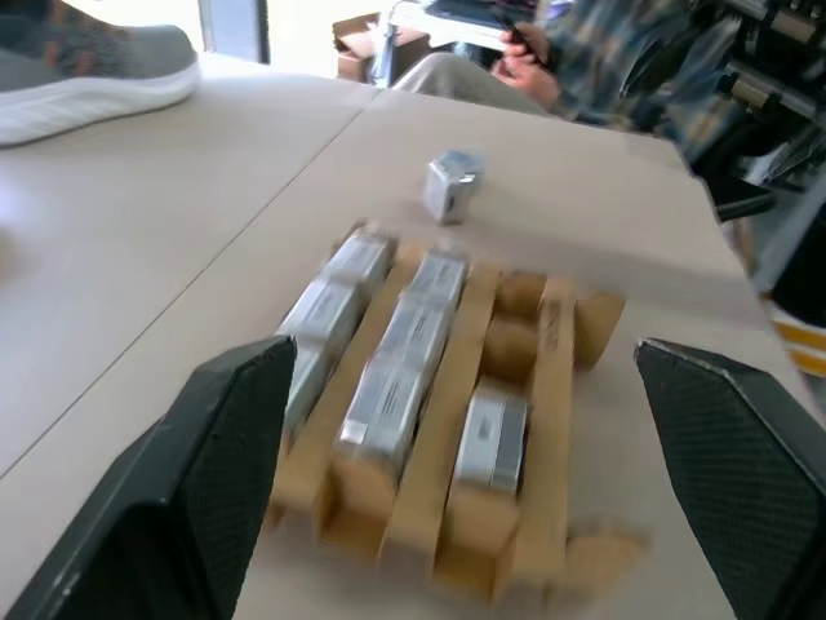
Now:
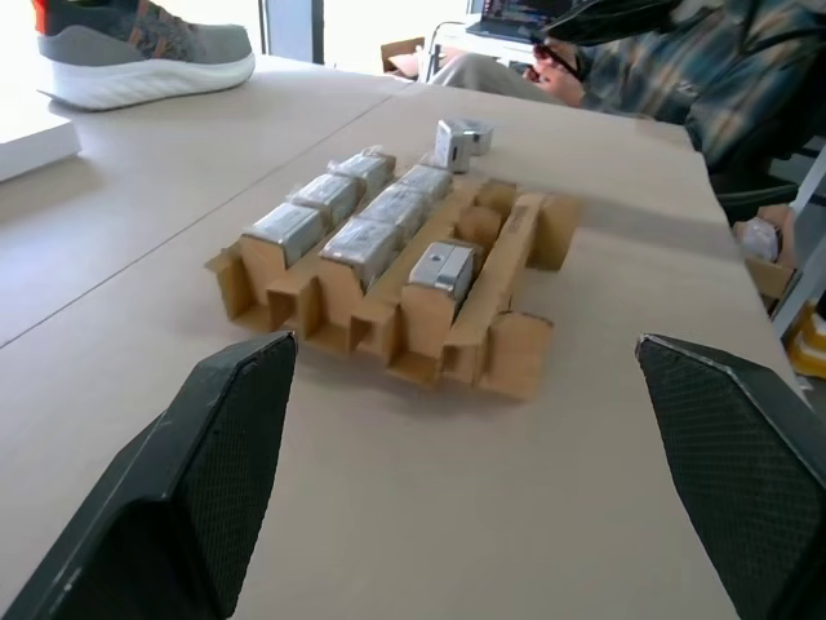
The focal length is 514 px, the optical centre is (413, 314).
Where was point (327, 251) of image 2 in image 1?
[347, 436]
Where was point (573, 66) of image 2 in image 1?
[545, 60]
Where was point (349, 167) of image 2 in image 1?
[345, 262]
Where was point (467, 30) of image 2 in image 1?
[426, 10]
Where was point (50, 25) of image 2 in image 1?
out of view
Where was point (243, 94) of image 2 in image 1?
[190, 111]
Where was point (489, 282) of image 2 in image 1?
[545, 444]
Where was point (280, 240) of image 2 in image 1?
hidden
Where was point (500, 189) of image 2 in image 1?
[526, 281]
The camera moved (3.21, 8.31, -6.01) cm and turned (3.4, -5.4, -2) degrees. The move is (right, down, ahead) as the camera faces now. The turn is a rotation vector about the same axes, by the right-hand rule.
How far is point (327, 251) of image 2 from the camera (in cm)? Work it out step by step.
Match in image 1: (347, 436)
Lens distortion: small
Without the rotation = (347, 436) rotated by (-3.4, 5.4, 2) degrees = (390, 466)
Parallax in y = 466 - 251 = 215 px
Pixels from centre = 466 - 314 = 152 px
Depth = (focal length * move down - pixels from centre * move ahead) / parallax = (514 * 8.31 - 152 * (-6.01)) / 215 = (4271.34 - (-913.52)) / 215 = 5184.86 / 215 = 24.1 cm
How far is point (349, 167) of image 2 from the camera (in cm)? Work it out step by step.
Match in image 1: (345, 262)
Lens distortion: small
Without the rotation = (345, 262) rotated by (-3.4, 5.4, 2) degrees = (395, 291)
Parallax in y = 291 - 167 = 124 px
Pixels from centre = 291 - 314 = -23 px
Depth = (focal length * move down - pixels from centre * move ahead) / parallax = (514 * 8.31 - (-23) * (-6.01)) / 124 = (4271.34 - 138.23) / 124 = 4133.11 / 124 = 33.3 cm
